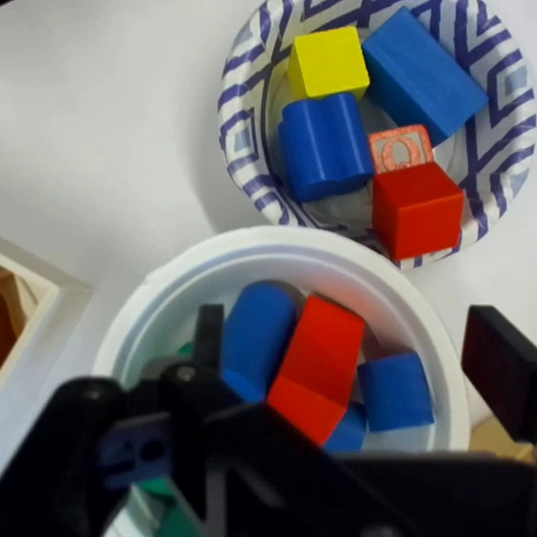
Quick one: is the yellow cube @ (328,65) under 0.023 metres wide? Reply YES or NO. NO
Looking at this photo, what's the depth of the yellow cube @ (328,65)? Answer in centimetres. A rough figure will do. 25 centimetres or so.
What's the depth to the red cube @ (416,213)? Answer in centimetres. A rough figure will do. I'd estimate 23 centimetres.
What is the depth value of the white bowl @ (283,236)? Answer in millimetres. Around 220 millimetres.
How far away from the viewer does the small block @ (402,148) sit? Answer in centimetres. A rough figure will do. Looks like 26 centimetres.
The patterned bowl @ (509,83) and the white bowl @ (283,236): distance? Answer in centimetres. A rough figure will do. Somewhere around 14 centimetres.
